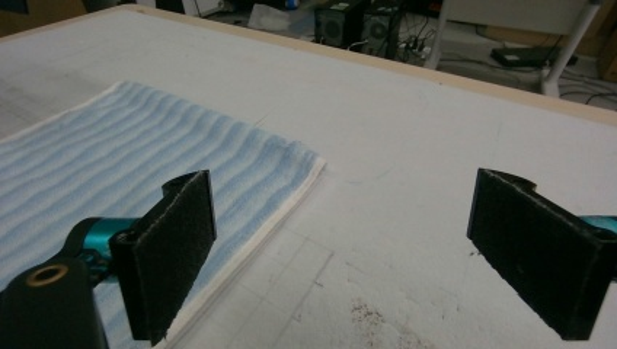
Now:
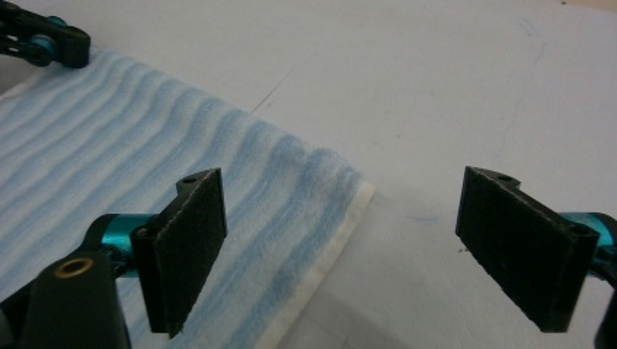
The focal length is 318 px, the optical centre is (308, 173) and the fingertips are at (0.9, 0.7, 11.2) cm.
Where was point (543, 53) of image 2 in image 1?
[427, 107]
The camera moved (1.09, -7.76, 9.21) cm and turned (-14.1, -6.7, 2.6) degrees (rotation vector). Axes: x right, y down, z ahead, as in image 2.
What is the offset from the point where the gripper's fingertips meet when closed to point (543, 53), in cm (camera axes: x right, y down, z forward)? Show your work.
Same point in image 1: (427, 107)
Lens distortion: small
With the camera's turn undone = (427, 107) rotated by (14.1, 6.7, -2.6) degrees = (480, 5)
Shift in x = 480 - 543 = -63 px
Pixels from centre = 480 - 308 = 172 px
Depth = (focal length * move right - pixels from centre * move ahead) / shift = (318 * 1.09 - 172 * 9.21) / (-63) = (346.62 - 1584.12) / (-63) = -1237.5 / (-63) = 19.6 cm
Right of the camera ≈ 14.7 cm
Down from the camera ≈ -7.5 cm
From the fingertips = (right, down, depth) - fingertips = (14.7, -7.5, 19.6) - (0.9, 0.7, 11.2) = (13.8, -8.2, 8.4) cm
Between the fingers? no
